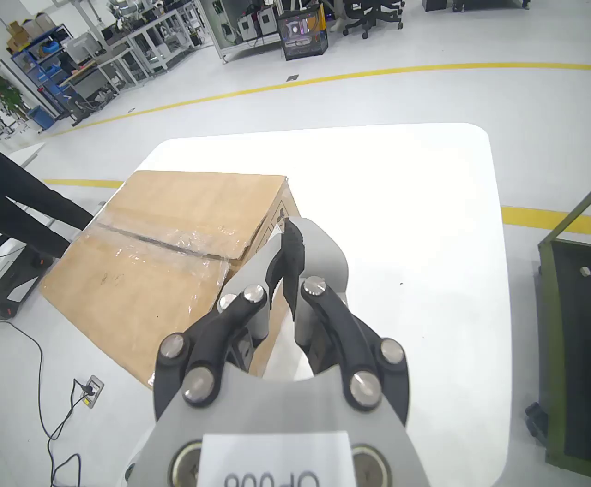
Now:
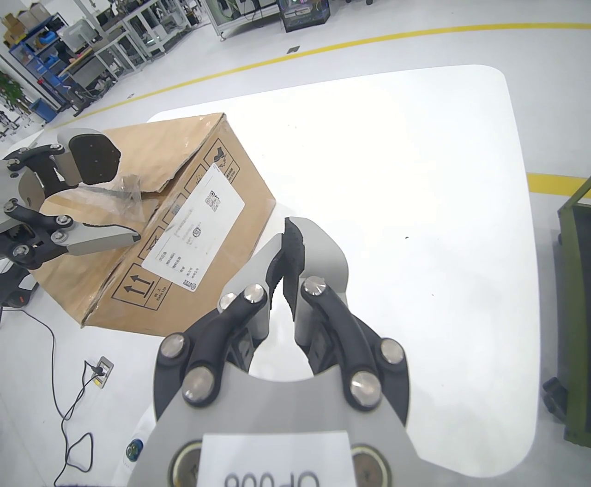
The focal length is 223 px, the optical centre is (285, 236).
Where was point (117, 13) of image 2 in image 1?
[122, 28]
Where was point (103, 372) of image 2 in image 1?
[93, 392]
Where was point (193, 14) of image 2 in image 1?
[197, 34]
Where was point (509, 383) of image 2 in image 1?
[484, 414]
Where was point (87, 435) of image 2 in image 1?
[75, 456]
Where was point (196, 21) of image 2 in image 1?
[199, 42]
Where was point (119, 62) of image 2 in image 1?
[121, 76]
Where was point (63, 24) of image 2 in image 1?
[67, 35]
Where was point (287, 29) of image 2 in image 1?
[287, 58]
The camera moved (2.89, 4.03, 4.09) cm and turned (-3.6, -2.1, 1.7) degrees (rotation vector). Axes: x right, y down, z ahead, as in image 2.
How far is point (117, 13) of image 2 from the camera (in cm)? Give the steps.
In image 1: (122, 28)
Lens distortion: too large to triangulate
Depth by eye ≈ 357.3 cm
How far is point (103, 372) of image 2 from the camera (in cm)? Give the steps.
In image 1: (93, 392)
Lens distortion: too large to triangulate
Depth by eye ≈ 105.0 cm
